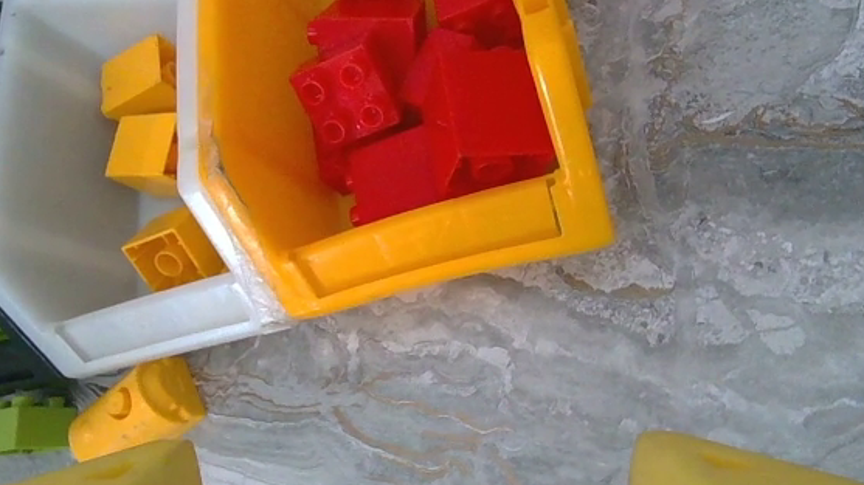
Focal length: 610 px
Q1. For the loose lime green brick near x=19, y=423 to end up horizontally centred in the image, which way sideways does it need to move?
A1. right

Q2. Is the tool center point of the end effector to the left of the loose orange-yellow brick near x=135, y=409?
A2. no

